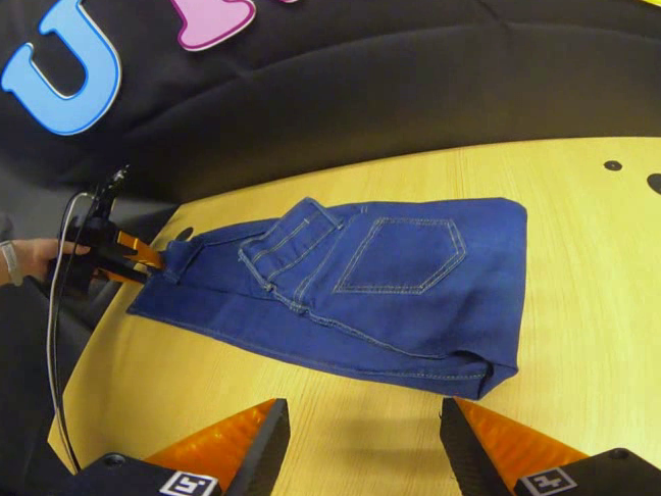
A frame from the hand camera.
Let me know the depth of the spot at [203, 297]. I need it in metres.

approx. 0.467 metres

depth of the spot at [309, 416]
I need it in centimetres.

approx. 26.4 centimetres

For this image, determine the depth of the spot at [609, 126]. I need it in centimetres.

approx. 31.9 centimetres

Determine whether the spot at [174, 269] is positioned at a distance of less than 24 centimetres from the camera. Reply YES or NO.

NO

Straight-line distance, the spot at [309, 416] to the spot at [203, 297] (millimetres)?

approx. 282 millimetres

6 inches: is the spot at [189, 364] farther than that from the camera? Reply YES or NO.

YES

